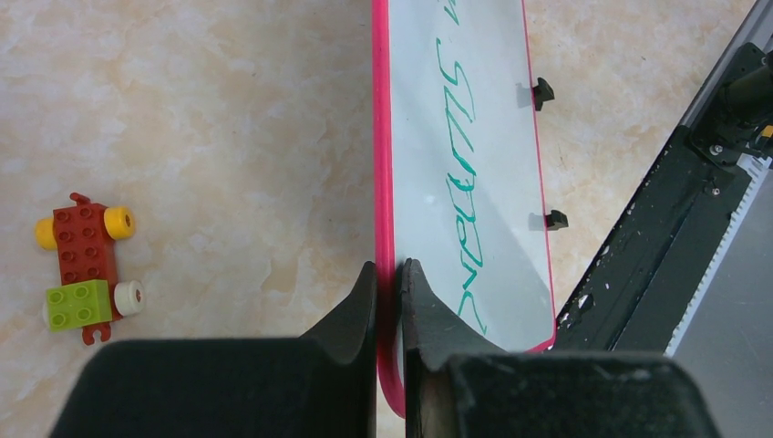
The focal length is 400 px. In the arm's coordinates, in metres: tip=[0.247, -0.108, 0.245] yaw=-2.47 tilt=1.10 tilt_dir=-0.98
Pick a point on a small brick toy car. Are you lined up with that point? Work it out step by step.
Small brick toy car: at (92, 300)
Going straight down, the gripper lands at: (352, 293)
Offset right in the image ~ -0.195 m
Offset up in the image ~ -0.010 m
Image right, in the arm's axes = (cos(yaw), sin(yaw)) = (cos(-2.47), sin(-2.47)) = (-0.783, -0.622)
Image up, in the arm's axes = (-sin(yaw), cos(yaw)) = (0.622, -0.783)
Move = offset right * image right + offset up * image up = -0.195 * (-0.783, -0.622) + (-0.010) * (0.622, -0.783) = (0.146, 0.129) m
New position = tip + move = (0.247, -0.108) + (0.146, 0.129) = (0.393, 0.021) m
Distance to move = sqrt(0.146**2 + 0.129**2) = 0.195 m
Lined up (within 0.02 m)? 0.195 >= 0.02, so no
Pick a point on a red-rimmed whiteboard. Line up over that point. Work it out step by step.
Red-rimmed whiteboard: at (459, 203)
Going straight down, the gripper lands at: (352, 293)
Offset right in the image ~ 0.042 m
Offset up in the image ~ 0.040 m
Image right, in the arm's axes = (cos(yaw), sin(yaw)) = (cos(-2.47), sin(-2.47)) = (-0.783, -0.622)
Image up, in the arm's axes = (-sin(yaw), cos(yaw)) = (0.622, -0.783)
Move = offset right * image right + offset up * image up = 0.042 * (-0.783, -0.622) + 0.040 * (0.622, -0.783) = (-0.008, -0.057) m
New position = tip + move = (0.247, -0.108) + (-0.008, -0.057) = (0.239, -0.165) m
Distance to move = sqrt((-0.008)**2 + (-0.057)**2) = 0.058 m
Lined up to begin with (within 0.02 m)? 0.058 >= 0.02, so no
